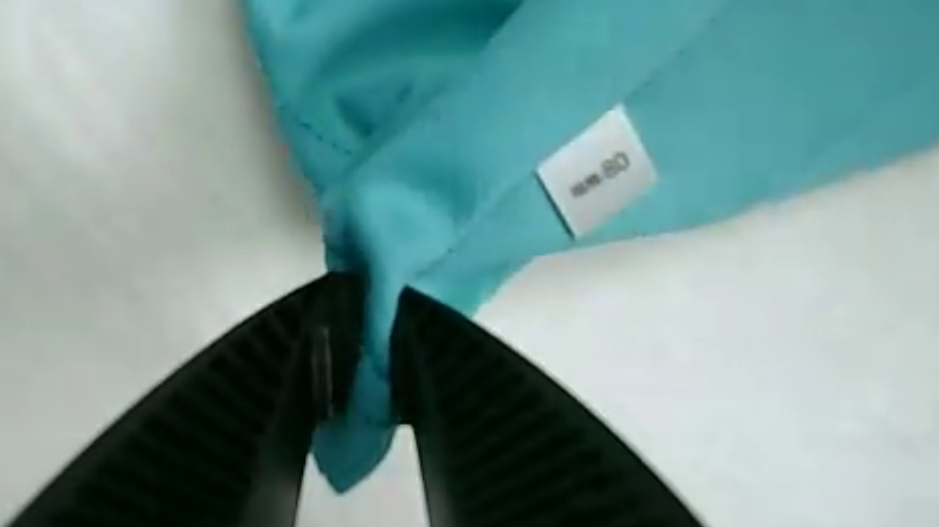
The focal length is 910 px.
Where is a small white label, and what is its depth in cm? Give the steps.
Position in the image: (602, 169)
Edges: (555, 204), (640, 143)
Apparent size = √((640 - 555)² + (204 - 143)²) = 105 px
True size ≈ 1.7 cm
Depth = focal length · true size / apparent size = 910 · 1.7 / 105 = 14.7 cm
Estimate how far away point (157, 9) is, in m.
0.149
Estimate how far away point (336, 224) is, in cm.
14.0
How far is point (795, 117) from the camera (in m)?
0.148
